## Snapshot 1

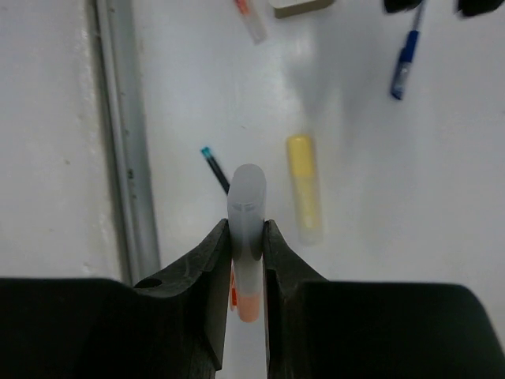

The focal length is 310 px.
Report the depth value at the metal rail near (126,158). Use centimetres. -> 35.1
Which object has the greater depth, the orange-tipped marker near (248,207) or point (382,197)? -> point (382,197)
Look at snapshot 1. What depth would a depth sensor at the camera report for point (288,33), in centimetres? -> 31.3
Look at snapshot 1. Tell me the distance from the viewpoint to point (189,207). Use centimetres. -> 35.2
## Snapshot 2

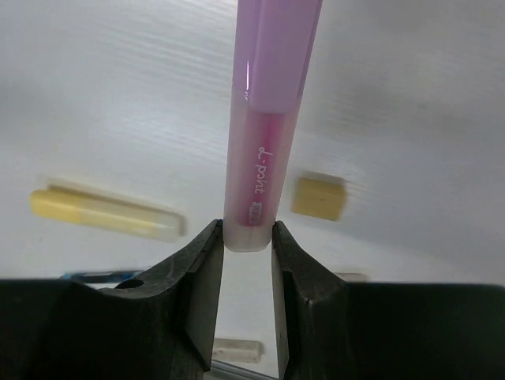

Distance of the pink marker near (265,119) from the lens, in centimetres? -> 10.0
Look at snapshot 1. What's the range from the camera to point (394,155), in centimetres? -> 32.4
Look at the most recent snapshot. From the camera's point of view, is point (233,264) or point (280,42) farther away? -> point (233,264)
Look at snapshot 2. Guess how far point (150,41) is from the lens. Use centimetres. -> 17.9
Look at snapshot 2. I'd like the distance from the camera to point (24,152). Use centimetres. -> 23.5
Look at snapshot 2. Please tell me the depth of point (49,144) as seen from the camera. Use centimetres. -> 22.7
